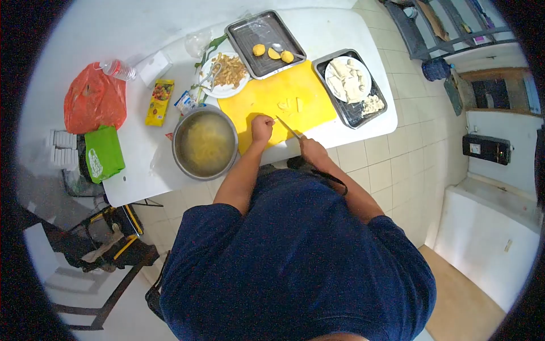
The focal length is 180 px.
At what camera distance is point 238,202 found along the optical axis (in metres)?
0.367

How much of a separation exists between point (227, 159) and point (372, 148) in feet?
4.580

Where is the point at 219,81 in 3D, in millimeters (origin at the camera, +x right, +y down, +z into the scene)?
(-267, -373, 632)

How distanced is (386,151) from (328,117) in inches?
47.07

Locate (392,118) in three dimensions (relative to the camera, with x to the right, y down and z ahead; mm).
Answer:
(562, -261, 738)

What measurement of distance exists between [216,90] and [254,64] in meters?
0.195

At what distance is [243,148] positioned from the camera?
71.0 cm

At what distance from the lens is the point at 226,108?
0.666 metres

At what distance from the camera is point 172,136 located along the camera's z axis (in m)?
0.607

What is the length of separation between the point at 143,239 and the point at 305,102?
212.6cm

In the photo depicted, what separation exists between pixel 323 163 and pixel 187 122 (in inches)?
21.54

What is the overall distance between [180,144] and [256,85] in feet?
1.273

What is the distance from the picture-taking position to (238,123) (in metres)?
0.687

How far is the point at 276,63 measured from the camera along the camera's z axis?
65.4 cm

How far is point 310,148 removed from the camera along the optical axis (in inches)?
23.07

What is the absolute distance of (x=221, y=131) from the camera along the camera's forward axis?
0.669 meters

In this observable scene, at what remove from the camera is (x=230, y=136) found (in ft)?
2.247

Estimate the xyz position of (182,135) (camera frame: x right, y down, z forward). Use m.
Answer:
(-0.406, -0.141, 0.614)
